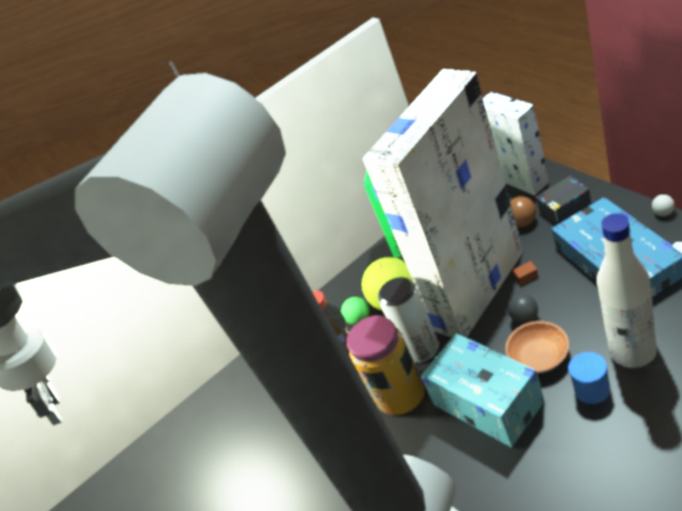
distance camera to the bottle located at x=625, y=296 = 84 centimeters.
measured depth of the point at x=142, y=480 = 108 centimeters.
depth difference (the box located at x=484, y=388 farther than the point at x=90, y=208) = 45 centimeters.
the point at x=637, y=356 or the point at x=513, y=249 in front = The point at x=637, y=356.
